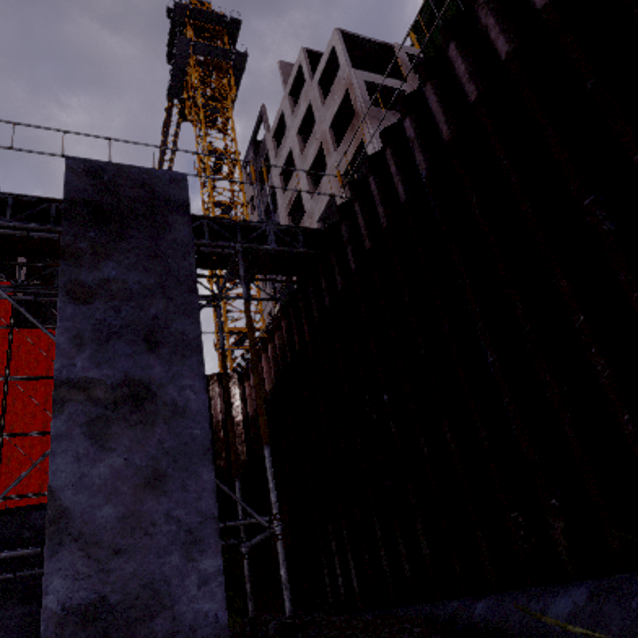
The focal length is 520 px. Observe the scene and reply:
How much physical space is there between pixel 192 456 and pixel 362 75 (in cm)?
3116

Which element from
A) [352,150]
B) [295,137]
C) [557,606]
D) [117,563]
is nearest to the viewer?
[117,563]

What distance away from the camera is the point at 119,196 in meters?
2.69

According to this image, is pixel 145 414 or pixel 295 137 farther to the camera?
pixel 295 137

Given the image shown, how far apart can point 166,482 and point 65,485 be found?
1.17 feet

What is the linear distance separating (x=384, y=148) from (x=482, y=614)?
18.0ft

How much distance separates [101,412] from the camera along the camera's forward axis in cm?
210

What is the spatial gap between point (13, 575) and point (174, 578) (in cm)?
545

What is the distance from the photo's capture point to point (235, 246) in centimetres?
772

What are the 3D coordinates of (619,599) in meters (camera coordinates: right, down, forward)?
(1.79, 1.68, 3.02)

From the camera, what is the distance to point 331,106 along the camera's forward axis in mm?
31746

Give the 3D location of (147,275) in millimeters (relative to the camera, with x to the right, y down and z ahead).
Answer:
(-816, -203, 2507)

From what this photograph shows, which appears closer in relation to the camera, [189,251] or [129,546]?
[129,546]

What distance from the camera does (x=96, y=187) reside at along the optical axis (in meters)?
2.66

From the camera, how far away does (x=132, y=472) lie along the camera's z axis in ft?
6.66

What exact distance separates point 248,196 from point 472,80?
4415cm

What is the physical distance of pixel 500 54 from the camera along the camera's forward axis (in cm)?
504

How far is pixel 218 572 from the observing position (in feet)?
6.42

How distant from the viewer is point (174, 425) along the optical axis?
218 centimetres

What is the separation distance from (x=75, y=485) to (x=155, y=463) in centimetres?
29

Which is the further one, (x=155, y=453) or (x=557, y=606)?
(x=557, y=606)

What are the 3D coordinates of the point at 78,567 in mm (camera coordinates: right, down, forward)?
(-834, 864, 1808)

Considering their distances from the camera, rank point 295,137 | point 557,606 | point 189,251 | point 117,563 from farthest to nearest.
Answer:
point 295,137 → point 557,606 → point 189,251 → point 117,563
